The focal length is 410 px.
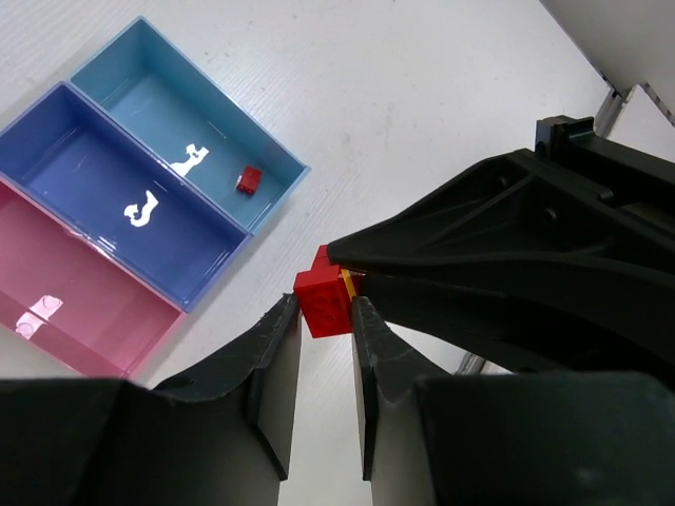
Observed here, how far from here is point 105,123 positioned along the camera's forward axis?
292 millimetres

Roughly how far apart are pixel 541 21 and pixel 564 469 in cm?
66.8

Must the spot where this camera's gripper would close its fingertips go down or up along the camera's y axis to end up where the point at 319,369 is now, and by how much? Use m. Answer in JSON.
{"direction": "down", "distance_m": 0.093}

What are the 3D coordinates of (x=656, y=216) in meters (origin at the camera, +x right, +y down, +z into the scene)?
(0.087, -0.012, 0.113)

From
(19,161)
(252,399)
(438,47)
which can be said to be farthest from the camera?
(438,47)

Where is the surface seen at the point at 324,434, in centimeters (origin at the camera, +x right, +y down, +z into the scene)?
(-1.6, 17.4, 40.6)

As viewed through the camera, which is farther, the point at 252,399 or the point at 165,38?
the point at 165,38

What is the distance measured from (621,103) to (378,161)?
0.426 meters

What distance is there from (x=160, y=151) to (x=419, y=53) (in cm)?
30.7

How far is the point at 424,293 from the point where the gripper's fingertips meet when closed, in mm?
37

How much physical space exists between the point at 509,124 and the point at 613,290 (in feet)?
1.559

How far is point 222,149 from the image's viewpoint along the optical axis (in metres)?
0.379

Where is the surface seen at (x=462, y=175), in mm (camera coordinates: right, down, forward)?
(47, -32, 160)

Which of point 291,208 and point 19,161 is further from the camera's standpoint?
point 291,208

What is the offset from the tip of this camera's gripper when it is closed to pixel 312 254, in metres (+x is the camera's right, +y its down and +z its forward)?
(-0.022, -0.020, 0.262)

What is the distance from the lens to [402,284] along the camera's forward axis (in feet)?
0.514

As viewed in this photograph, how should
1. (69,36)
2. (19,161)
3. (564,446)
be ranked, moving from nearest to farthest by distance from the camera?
(564,446)
(19,161)
(69,36)

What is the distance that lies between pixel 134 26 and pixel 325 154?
0.636 ft

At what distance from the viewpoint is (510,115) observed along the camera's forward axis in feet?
1.703

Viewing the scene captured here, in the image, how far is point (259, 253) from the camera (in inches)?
15.44

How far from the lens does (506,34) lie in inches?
20.61

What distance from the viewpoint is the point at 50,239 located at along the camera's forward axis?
32.6 cm

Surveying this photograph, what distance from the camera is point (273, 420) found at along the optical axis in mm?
97

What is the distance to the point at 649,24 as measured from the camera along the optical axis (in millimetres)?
550

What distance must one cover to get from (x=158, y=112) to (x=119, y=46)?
6.6 cm

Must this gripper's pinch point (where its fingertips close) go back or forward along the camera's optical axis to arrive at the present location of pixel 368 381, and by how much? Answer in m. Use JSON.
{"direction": "back", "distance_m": 0.068}

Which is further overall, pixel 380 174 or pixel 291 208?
pixel 380 174
